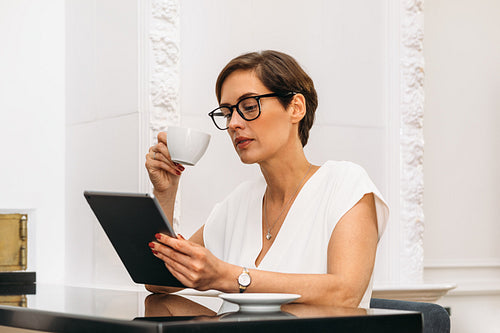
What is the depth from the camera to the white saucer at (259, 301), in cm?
162.6
